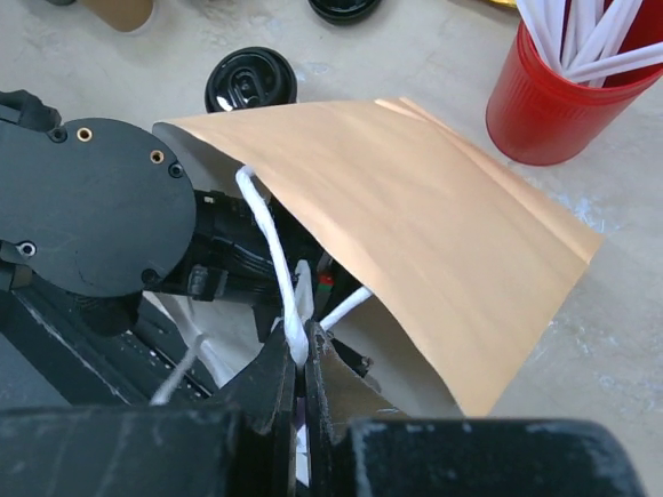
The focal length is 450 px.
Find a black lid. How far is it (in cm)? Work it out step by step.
Pixel: (255, 78)
Opposite edges: (207, 83), (293, 72)
Apparent size = sqrt((293 - 207)^2 + (83 - 72)^2) = 87 px
True size: about 8.2 cm
Depth = focal length * true size / apparent size = 450 * 8.2 / 87 = 42.4 cm
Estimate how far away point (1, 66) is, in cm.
60.0
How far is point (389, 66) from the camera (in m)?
0.488
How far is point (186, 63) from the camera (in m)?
0.541
